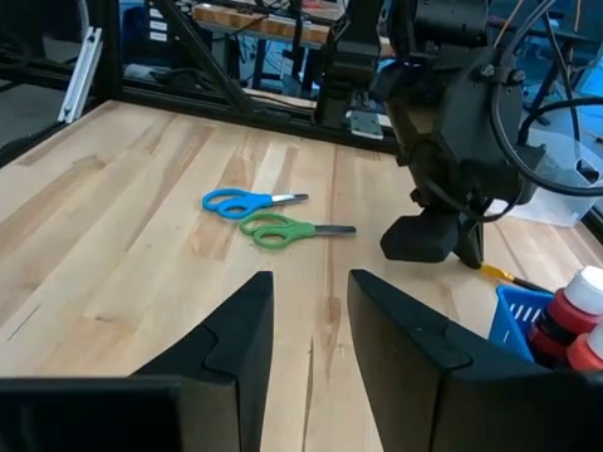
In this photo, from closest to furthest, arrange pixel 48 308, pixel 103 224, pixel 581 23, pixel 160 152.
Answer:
pixel 48 308
pixel 103 224
pixel 160 152
pixel 581 23

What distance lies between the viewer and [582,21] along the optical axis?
3799mm

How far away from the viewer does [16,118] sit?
2294 millimetres

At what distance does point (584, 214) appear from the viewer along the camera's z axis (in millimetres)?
546

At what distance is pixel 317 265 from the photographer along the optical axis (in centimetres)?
39.9

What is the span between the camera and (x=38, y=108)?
2453 mm

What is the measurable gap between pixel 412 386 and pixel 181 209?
1.300 feet

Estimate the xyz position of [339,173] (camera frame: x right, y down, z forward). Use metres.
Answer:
(0.052, -0.072, 0.568)

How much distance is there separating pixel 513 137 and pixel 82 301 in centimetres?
34.5

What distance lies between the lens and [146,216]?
1.355 ft

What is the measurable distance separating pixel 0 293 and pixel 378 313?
0.331 meters

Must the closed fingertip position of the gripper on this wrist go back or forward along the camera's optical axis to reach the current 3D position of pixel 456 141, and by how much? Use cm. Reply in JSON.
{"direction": "forward", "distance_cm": 18.2}

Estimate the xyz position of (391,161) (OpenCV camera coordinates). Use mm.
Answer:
(137, -99, 636)

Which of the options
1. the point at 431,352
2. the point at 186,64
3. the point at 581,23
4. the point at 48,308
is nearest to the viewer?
the point at 431,352

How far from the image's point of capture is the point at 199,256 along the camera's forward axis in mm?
378

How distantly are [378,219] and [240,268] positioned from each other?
191mm

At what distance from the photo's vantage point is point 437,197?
38.4 centimetres

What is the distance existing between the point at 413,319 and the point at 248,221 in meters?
0.368

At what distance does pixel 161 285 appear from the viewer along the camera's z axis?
339 millimetres

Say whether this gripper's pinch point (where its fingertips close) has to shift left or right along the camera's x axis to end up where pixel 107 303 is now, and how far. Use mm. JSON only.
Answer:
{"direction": "left", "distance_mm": 157}

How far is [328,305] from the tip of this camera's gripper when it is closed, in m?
0.255

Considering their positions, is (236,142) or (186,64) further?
(186,64)

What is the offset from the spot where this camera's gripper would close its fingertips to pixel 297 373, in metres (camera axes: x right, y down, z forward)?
(-0.009, 0.089, 0.187)

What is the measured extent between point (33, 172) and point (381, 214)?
0.400 m

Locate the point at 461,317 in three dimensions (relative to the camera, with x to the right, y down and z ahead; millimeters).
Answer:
(144, 82, 377)

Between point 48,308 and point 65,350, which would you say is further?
point 48,308

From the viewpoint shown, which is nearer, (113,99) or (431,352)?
(431,352)
